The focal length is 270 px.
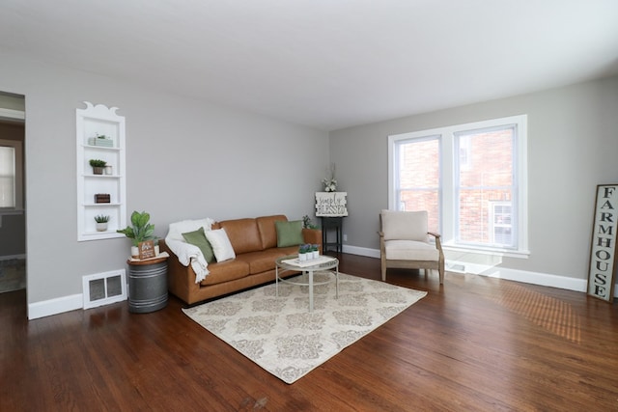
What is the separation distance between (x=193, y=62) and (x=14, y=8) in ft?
4.30

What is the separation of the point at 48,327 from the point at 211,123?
3092 mm

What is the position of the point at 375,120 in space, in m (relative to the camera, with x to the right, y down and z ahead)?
(1.27, -1.65, 5.20)

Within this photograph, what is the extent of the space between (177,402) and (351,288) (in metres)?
2.41

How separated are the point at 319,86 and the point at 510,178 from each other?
3.14 m

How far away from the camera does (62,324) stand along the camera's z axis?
8.85 feet

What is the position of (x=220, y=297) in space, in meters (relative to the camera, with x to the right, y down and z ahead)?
(-1.09, 1.13, 3.34)

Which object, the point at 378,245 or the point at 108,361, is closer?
the point at 108,361

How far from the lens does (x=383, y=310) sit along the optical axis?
2.94 meters

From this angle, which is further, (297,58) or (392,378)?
(297,58)

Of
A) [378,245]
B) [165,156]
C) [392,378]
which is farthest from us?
[378,245]

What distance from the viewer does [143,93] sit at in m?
3.52

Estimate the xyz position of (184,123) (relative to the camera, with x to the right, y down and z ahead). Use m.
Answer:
(-1.79, -1.18, 3.91)

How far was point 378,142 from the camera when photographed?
5359 mm

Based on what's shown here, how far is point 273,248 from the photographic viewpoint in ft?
14.5

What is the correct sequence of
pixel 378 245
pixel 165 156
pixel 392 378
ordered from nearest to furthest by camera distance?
pixel 392 378 → pixel 165 156 → pixel 378 245

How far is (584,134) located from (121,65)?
562cm

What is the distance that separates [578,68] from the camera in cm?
306

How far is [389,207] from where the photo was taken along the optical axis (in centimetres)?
524

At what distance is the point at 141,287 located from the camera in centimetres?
295

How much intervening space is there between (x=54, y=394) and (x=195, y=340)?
2.96 ft

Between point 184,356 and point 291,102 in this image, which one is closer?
point 184,356

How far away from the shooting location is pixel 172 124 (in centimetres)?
378
